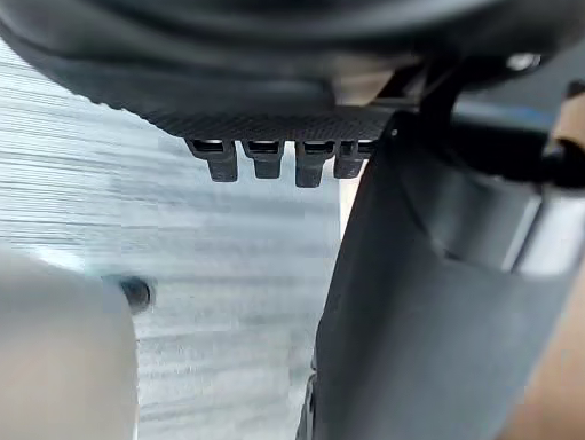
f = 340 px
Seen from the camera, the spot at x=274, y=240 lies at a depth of 67.5cm.
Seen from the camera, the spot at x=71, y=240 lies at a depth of 52.3cm.
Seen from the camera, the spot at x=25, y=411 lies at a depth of 8.4cm.
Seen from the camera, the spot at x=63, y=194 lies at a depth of 52.6cm.
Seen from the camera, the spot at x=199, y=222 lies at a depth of 61.2cm.
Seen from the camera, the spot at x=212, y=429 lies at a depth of 58.1cm.
